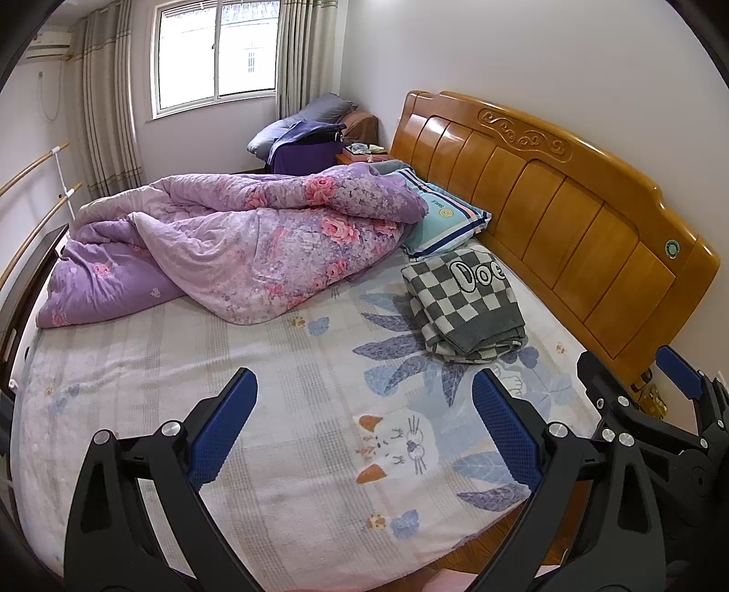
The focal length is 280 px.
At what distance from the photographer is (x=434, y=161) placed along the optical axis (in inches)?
50.86

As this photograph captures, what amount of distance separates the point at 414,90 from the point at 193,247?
1.515m

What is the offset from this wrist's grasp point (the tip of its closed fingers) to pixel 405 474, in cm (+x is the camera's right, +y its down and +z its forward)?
(8.4, 34.0, 36.3)

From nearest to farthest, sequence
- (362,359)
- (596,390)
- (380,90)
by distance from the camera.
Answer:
(596,390)
(362,359)
(380,90)

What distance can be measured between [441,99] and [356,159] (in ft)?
2.662

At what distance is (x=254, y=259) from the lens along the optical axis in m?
0.797

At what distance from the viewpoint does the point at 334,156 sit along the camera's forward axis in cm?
197.4

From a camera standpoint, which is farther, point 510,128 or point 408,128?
point 408,128

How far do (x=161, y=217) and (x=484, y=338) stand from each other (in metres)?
1.384

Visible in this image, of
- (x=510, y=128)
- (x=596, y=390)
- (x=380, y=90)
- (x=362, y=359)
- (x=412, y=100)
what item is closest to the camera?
(x=596, y=390)

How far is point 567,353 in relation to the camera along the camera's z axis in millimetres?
721

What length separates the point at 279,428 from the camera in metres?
0.532

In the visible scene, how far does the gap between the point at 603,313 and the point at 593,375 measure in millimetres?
850

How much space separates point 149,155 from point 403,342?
3115 millimetres

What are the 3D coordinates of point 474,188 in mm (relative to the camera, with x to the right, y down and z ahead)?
(478, -463, 1096)

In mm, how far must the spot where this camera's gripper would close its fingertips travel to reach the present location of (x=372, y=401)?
526

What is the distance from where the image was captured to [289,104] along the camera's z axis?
230.2 cm

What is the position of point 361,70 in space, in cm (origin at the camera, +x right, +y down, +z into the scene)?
(-4.0, -204.0, 195.6)

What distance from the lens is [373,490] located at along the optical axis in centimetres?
45.9

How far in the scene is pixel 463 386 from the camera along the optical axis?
656 millimetres

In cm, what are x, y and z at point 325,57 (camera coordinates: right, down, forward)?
(-42.1, -247.7, 211.8)

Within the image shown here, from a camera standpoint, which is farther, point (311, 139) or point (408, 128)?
point (311, 139)

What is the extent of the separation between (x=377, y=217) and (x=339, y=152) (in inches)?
55.13

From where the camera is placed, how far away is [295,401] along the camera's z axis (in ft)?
1.930

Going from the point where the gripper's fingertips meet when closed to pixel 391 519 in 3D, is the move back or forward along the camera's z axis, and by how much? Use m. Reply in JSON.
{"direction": "forward", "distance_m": 0.283}

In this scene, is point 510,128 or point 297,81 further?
point 297,81

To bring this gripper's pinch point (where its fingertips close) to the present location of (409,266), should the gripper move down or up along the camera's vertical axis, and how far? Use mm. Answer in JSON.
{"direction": "up", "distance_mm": 118}
